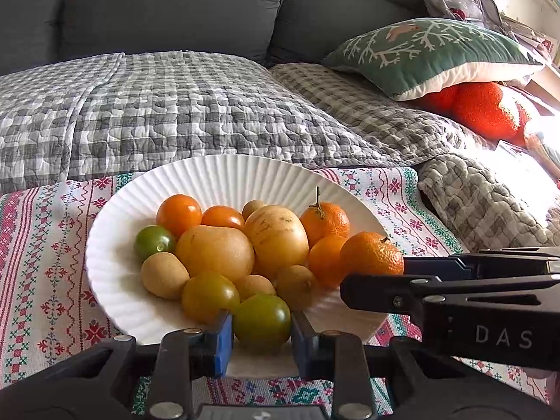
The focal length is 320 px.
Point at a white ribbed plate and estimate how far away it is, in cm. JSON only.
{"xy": [228, 174], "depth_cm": 27.8}
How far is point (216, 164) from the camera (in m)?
0.279
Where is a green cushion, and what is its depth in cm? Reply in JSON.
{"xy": [426, 54], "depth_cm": 39.8}
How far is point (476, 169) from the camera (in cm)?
32.0
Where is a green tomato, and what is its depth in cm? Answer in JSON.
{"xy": [261, 320], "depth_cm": 14.0}
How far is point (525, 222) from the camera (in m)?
0.258
